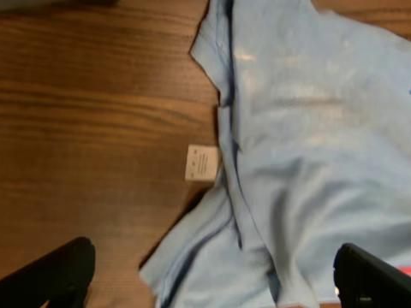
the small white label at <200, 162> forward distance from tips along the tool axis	0.107 m.
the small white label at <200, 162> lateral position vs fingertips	Left: 0.011 m.
